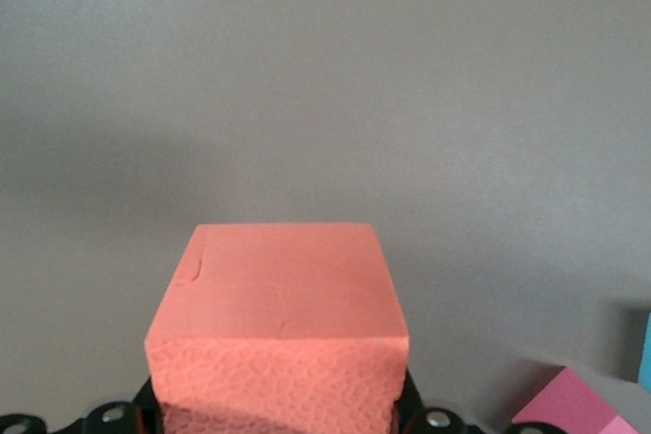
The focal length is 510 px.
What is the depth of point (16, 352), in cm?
34.3
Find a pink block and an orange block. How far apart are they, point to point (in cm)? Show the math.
Pink block: pixel (569, 405), depth ≈ 34.8 cm
Orange block: pixel (277, 340), depth ≈ 11.2 cm
Difference across the image ≈ 21.7 cm
Depth difference = 34.8 - 11.2 = 23.6 cm
Distance = √(difference across the image² + depth difference²) = √(21.7² + 23.6²) = 32.1 cm
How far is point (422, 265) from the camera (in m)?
0.35
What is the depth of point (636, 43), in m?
0.33
